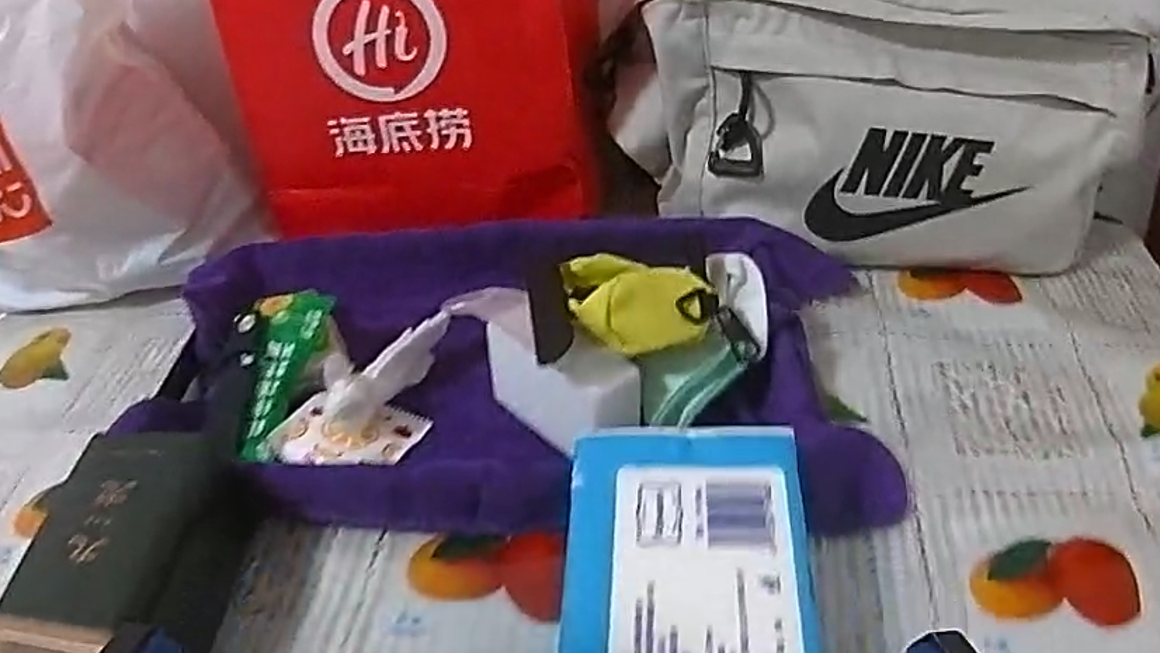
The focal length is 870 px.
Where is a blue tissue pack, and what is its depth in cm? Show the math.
Position in the image: (687, 629)
Edge pixels: (555, 641), (822, 641)
Size in the image = 822 - 555 = 267 px
Actual size: about 8.8 cm
Distance from the camera = focal length * actual size / size in the image = 870 * 8.8 / 267 = 28.7 cm
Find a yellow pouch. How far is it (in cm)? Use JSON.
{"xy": [638, 292], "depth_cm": 38.0}
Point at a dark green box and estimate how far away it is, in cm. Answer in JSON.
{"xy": [104, 545], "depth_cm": 32.0}
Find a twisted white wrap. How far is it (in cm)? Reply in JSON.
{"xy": [385, 370], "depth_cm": 44.2}
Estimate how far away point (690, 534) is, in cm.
30.3
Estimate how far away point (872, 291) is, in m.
0.507
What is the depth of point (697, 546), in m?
0.298
